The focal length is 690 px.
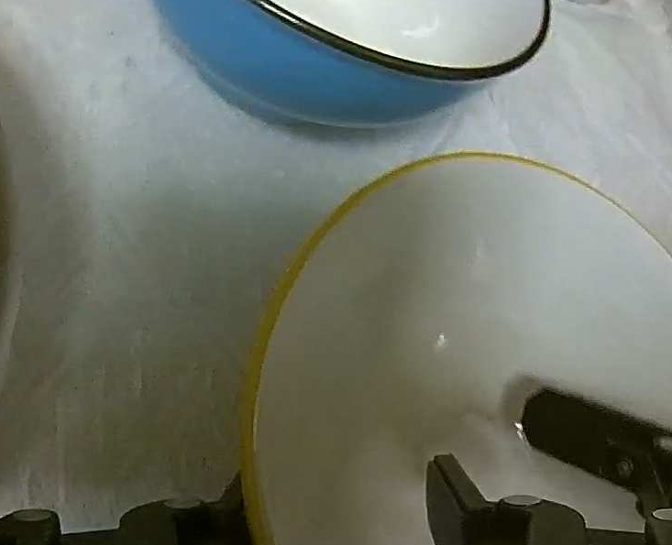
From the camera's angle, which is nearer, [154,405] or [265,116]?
[154,405]

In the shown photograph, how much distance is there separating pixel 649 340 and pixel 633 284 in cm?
1.6

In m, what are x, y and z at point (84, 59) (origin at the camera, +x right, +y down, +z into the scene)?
(-0.083, -0.071, 0.212)

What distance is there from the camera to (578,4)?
0.355 m

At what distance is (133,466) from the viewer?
166mm

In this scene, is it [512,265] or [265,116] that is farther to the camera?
[265,116]

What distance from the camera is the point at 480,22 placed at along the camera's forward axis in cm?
22.5

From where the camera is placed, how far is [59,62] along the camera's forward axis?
207mm

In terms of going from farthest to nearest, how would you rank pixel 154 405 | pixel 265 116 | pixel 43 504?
pixel 265 116 → pixel 154 405 → pixel 43 504

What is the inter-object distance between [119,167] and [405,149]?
0.105 metres

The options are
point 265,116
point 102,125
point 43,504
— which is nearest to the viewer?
point 43,504

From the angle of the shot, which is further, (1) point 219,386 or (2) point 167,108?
(2) point 167,108

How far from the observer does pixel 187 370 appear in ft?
0.604

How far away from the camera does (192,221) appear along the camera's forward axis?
0.204 metres

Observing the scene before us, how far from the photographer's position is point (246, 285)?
0.203 meters

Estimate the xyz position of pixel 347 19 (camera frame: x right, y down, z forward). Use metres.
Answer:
(0.004, -0.102, 0.266)

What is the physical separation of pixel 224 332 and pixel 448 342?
63mm

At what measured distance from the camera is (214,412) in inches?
7.15

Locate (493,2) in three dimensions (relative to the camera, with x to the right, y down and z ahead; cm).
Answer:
(5.4, -9.5, 22.4)

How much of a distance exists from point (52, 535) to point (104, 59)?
172 mm

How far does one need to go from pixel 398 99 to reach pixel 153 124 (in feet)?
0.261

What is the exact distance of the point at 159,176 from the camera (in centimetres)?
20.6

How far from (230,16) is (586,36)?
0.813ft
